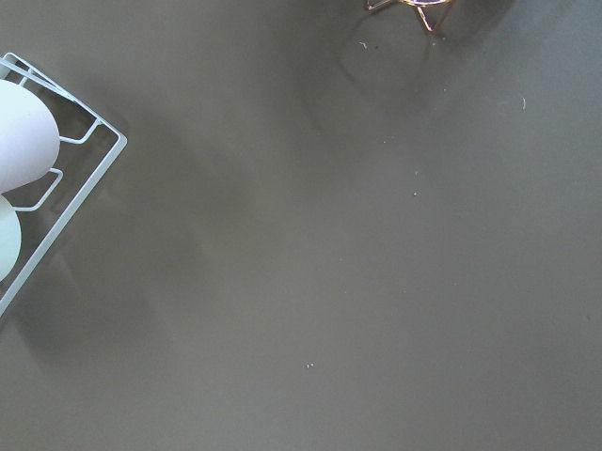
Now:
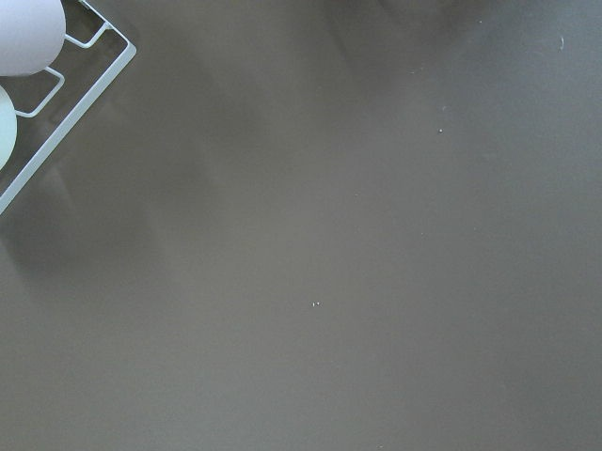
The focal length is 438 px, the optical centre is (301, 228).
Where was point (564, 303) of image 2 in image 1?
[548, 349]
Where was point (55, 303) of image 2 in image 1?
[67, 380]
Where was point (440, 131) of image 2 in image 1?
[415, 194]
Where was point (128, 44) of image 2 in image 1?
[119, 136]
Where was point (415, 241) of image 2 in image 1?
[400, 300]
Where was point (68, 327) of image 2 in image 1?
[79, 403]
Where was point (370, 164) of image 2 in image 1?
[351, 231]
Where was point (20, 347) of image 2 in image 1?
[36, 424]
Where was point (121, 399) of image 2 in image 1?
out of view
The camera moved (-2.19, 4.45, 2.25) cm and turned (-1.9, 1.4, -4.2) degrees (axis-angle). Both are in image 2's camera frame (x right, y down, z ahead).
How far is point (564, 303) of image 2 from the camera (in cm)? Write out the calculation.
Same point in image 1: (548, 349)
Lens distortion: small
With the camera's turn undone = (548, 349) rotated by (1.9, -1.4, 4.2) degrees = (523, 349)
Shift in y = 349 − 303 = 46 px
Pixels from centre = 349 − 228 = 121 px
Depth = (focal length × move down − pixels from centre × move ahead) ÷ shift = (438 × 4.45 − 121 × 2.25) ÷ 46 = (1949.1 − 272.25) ÷ 46 = 1676.85 ÷ 46 = 36.5 cm
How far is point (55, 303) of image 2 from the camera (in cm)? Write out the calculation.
Same point in image 1: (67, 380)
Lens distortion: small
With the camera's turn undone = (67, 380) rotated by (1.9, -1.4, 4.2) degrees = (45, 348)
Shift in y = 348 − 303 = 45 px
Pixels from centre = 348 − 228 = 120 px
Depth = (focal length × move down − pixels from centre × move ahead) ÷ shift = (438 × 4.45 − 120 × 2.25) ÷ 45 = (1949.1 − 270) ÷ 45 = 1679.1 ÷ 45 = 37.3 cm
